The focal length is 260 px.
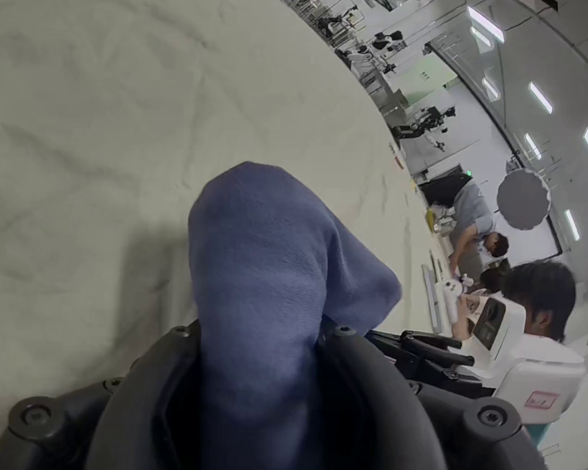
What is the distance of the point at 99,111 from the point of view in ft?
0.33

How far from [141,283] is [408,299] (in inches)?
15.31

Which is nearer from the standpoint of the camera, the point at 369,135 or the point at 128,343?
the point at 128,343

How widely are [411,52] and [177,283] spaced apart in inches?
325.16

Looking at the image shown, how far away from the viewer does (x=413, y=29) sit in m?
5.03

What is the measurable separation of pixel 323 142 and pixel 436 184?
103.07 inches

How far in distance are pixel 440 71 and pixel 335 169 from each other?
19.548ft

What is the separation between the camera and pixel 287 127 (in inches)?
10.48

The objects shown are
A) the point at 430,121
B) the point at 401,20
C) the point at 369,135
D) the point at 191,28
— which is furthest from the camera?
the point at 401,20

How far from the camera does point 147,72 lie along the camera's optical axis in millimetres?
133

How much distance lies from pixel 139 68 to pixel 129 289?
5.65 inches

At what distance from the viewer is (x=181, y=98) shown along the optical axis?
15.4 centimetres

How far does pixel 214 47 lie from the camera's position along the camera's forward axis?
0.21m

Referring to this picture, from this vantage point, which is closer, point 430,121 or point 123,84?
point 123,84

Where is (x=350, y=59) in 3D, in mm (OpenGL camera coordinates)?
(1169, 3314, -4162)

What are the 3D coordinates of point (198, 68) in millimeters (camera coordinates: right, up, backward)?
(-79, 140, -179)

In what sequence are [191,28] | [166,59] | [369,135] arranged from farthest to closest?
[369,135]
[191,28]
[166,59]

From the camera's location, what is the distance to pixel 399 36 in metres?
3.69

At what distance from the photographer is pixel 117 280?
0.302ft

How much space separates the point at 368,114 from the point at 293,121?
0.64 meters

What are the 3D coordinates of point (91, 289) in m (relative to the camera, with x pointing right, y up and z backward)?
(-0.079, -0.025, -0.082)

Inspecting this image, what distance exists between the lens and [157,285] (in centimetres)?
10.7

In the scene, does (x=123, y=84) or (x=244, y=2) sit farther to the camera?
(x=244, y=2)
